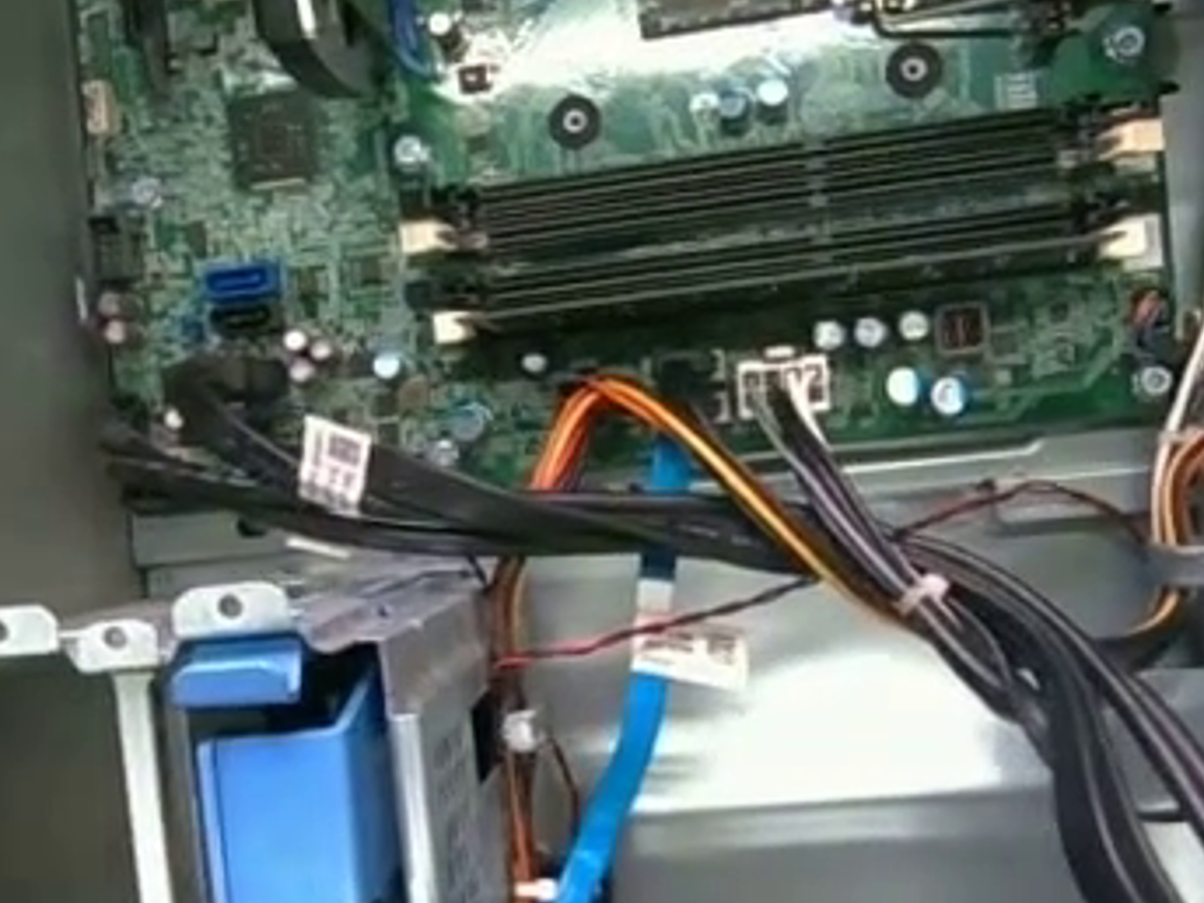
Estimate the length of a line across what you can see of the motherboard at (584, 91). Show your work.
Actual span ~ 24.5 cm
Endpoints: (85, 91), (1163, 91)
Apparent span = 1163 - 85 = 1078 px
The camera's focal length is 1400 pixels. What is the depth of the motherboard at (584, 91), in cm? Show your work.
Depth = focal length * actual span / apparent span = 1400 * 24.5 / 1078 = 31.8 cm
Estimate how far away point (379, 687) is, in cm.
20.7
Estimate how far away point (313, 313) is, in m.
0.336
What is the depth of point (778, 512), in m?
0.265
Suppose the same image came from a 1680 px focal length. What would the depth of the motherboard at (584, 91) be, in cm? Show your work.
Depth = focal length * actual span / apparent span = 1680 * 24.5 / 1078 = 38.2 cm
